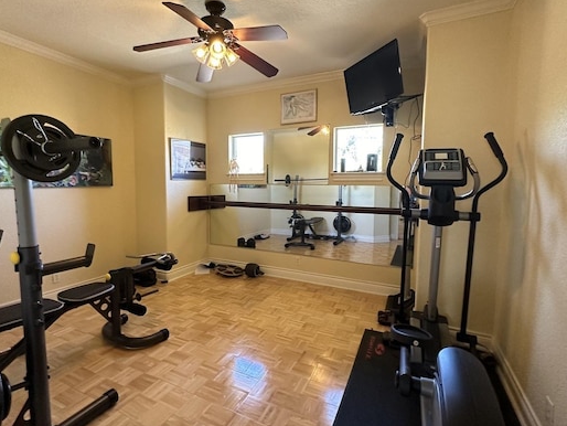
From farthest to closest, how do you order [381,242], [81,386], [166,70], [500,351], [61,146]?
[381,242] → [166,70] → [500,351] → [81,386] → [61,146]

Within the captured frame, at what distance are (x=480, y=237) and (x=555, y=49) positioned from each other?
4.40ft

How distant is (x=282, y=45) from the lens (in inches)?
113

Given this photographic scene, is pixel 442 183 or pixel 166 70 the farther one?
pixel 166 70

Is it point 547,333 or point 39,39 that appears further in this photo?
point 39,39

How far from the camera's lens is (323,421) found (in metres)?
1.63

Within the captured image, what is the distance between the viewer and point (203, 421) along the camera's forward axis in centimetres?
161

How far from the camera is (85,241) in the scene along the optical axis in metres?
3.43

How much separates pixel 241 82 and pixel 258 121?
0.58 m

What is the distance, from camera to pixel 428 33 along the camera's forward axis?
2389 millimetres

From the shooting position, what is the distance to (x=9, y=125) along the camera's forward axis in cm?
122

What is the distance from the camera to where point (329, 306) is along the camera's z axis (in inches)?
123

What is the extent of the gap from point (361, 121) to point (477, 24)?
1.41 m

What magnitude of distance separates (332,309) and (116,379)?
1.99 meters

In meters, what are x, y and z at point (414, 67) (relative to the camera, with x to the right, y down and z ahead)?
(1.50, -1.68, 3.31)

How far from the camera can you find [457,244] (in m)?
2.42

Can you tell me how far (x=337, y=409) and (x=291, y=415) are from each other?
27cm

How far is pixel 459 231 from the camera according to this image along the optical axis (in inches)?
94.6

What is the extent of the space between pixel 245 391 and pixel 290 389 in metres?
0.29

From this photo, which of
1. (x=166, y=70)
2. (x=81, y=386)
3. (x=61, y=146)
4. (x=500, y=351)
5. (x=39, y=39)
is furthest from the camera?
(x=166, y=70)

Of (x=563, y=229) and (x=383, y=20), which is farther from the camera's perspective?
(x=383, y=20)

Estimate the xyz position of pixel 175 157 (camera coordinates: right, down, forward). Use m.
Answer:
(-1.49, -0.77, 3.86)

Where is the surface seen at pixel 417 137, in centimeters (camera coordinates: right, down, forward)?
(147, -83, 317)
